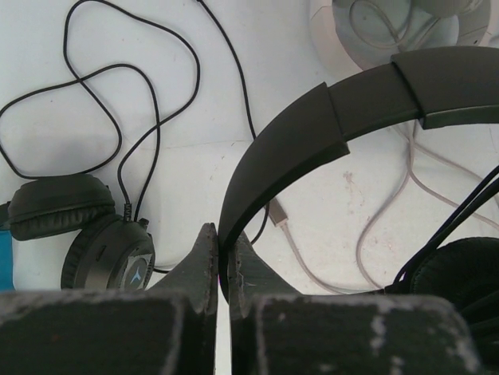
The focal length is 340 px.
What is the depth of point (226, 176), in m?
0.398
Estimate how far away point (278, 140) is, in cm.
9.3
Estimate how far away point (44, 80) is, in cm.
41.9
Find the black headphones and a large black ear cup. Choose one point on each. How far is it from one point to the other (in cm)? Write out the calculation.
Black headphones: at (454, 85), depth ~ 7.6 cm
Large black ear cup: at (57, 203), depth ~ 31.5 cm
Offset across the image ~ 21.2 cm
Depth offset = 31.5 - 7.6 = 23.9 cm
Total distance = sqrt(offset across the image**2 + depth offset**2) = sqrt(21.2**2 + 23.9**2) = 31.9 cm
